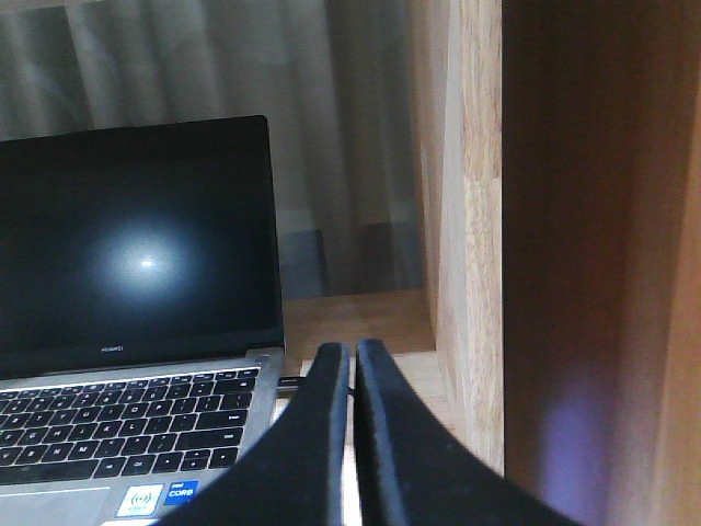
> Is it point x=655, y=320 or point x=456, y=139 that's closer to the camera?
A) point x=456, y=139
B) point x=655, y=320
A
> Could you tell me how far apart point x=336, y=489 and the wooden side wall at x=471, y=219 really are?
A) 14.6 cm
B) 23.0 cm
B
> Does the camera see point x=399, y=375 at a greater distance than the wooden side wall at x=471, y=219?
A) No
B) Yes
A
> Camera-to-point x=47, y=89 range?
A) 62.9 cm
B) 27.1 cm
C) 41.3 cm
D) 17.8 cm
A
> How much extra depth does point x=681, y=362 have over point x=336, y=489?
A) 38.6 cm
B) 17.7 cm
C) 56.9 cm
D) 26.2 cm
D
